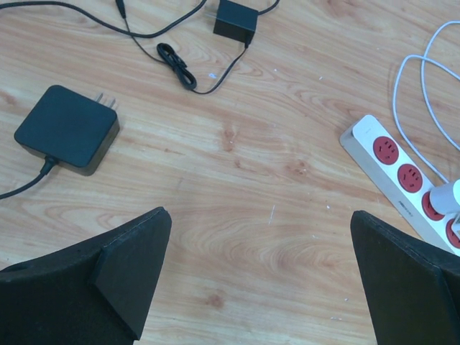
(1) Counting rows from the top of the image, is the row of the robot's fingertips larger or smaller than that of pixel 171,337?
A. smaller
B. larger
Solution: A
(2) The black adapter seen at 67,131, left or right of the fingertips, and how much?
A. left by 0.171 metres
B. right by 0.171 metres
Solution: A
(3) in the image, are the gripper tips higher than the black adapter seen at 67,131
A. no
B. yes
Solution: A
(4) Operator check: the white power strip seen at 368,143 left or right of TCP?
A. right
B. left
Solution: A
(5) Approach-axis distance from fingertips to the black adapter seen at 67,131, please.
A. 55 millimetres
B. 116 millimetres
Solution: B
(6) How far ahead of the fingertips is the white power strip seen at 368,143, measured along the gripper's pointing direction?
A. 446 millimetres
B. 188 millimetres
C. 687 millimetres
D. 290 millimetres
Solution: B
